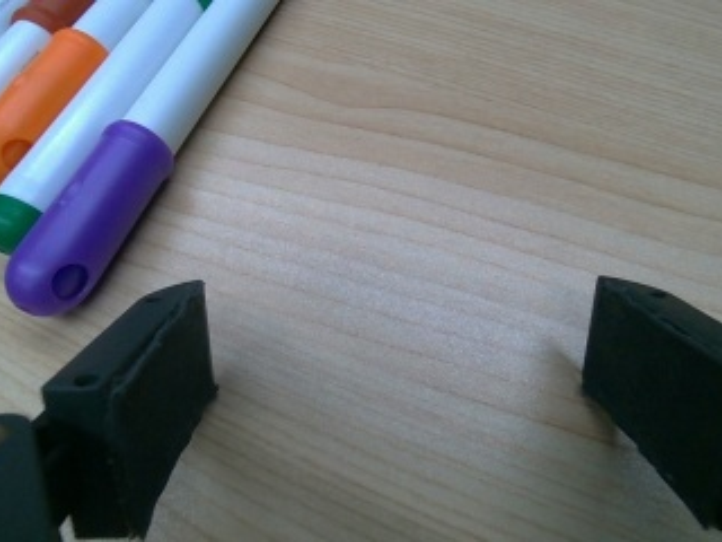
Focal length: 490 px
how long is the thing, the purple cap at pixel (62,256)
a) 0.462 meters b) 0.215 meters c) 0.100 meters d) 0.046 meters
d)
